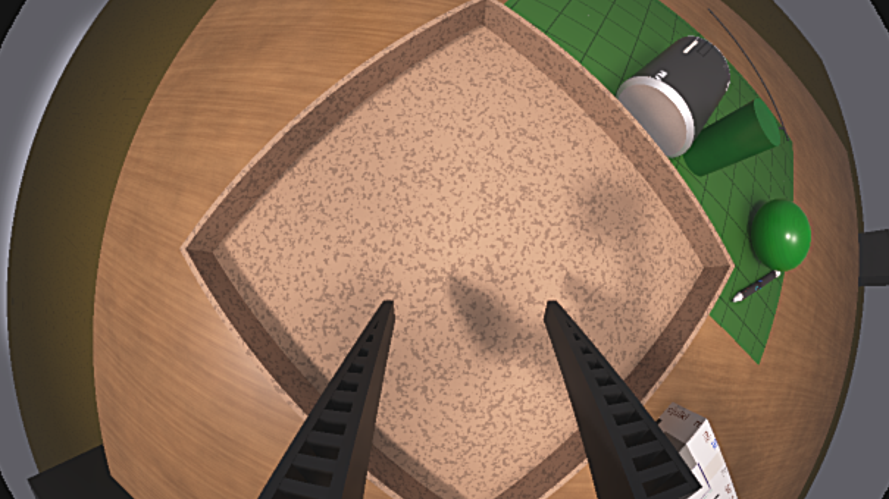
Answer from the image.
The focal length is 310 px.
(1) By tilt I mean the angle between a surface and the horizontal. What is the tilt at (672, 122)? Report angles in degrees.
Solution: 90
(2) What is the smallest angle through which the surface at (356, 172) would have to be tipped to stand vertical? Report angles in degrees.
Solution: 90
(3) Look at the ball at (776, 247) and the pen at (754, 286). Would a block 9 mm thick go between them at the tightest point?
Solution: yes
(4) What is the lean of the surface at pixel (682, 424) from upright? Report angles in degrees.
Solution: 0
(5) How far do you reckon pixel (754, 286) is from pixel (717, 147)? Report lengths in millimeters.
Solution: 146
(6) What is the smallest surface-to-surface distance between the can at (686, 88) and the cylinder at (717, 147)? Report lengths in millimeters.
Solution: 5
